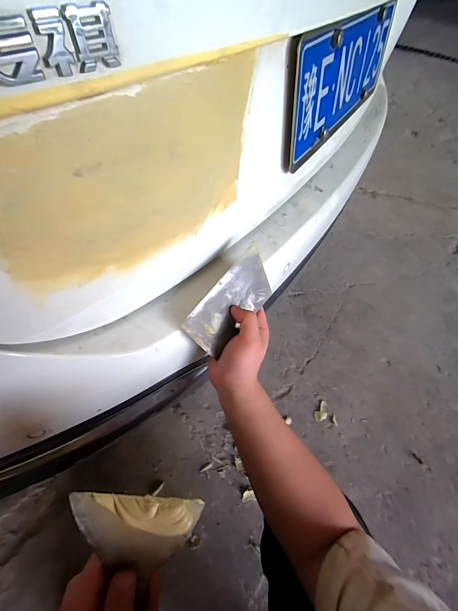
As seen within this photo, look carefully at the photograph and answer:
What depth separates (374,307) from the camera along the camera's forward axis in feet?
4.140

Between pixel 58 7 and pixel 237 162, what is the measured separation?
23.6cm

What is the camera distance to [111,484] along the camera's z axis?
88.0 cm

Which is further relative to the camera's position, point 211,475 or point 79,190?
point 211,475

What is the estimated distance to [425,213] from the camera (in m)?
1.802

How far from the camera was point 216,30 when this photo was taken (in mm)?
191

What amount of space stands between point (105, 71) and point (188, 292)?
0.256 m

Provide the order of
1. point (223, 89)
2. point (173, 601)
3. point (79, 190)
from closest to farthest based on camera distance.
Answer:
point (79, 190)
point (223, 89)
point (173, 601)

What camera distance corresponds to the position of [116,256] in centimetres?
25.7

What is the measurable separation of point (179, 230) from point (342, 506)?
1.286 feet

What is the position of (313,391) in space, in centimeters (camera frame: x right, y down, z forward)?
(30.6, 31.0, 104.4)

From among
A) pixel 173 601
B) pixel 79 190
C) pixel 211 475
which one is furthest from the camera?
pixel 211 475

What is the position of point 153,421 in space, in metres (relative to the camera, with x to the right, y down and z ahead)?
(-0.254, 0.388, 0.970)

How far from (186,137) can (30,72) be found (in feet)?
0.370

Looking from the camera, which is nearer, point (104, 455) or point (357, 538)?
point (357, 538)

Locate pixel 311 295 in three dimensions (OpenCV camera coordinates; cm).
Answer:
(37.8, -4.4, 132.5)

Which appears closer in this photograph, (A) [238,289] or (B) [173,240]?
(B) [173,240]

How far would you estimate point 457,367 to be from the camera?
4.051 ft

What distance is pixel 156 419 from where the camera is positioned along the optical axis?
0.971 m

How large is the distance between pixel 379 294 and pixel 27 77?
1.404m

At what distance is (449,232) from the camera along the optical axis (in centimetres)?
172.9

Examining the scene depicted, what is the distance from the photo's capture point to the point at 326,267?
1.655 m

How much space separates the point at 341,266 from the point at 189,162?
152.7 cm
